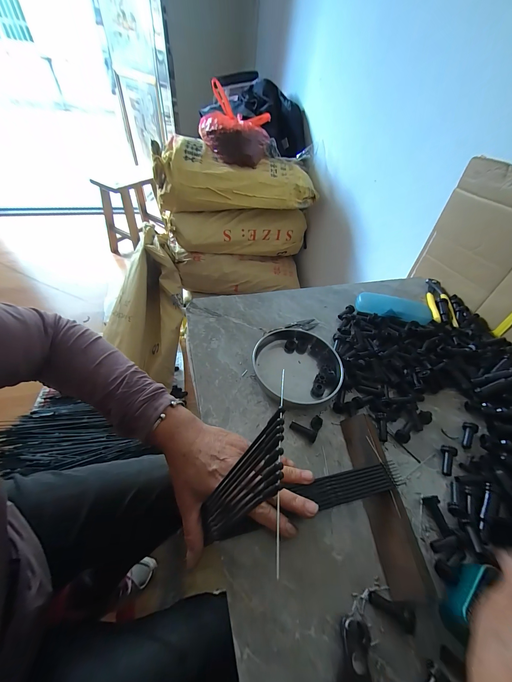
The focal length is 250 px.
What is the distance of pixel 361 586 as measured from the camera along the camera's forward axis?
252mm

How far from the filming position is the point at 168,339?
1082mm

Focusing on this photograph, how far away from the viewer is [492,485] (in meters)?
0.311

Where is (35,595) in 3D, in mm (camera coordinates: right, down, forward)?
(-274, 317, 313)

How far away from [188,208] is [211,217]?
0.316 feet

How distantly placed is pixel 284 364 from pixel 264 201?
0.838m

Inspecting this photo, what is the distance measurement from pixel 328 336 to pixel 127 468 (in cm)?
45.8

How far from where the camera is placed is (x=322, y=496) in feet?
0.938

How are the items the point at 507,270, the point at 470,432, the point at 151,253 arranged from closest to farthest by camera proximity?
the point at 470,432 → the point at 507,270 → the point at 151,253

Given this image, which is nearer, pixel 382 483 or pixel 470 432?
pixel 382 483

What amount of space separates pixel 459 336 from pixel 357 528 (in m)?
0.426

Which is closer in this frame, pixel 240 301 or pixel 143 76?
pixel 240 301

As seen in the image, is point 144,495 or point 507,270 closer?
point 144,495

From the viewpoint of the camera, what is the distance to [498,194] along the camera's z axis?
1.639 feet

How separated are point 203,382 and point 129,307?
82.7 centimetres

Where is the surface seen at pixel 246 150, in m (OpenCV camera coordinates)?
(-0.040, -0.767, 1.010)

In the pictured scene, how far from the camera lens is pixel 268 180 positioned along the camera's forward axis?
3.325ft

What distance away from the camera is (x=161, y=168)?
98.2 cm

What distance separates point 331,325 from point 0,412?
5.119 ft

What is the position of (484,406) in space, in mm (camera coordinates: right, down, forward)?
(362, 103, 398)

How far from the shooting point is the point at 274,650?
8.70 inches

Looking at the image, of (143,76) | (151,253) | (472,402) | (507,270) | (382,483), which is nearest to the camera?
(382,483)

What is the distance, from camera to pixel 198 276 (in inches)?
46.72
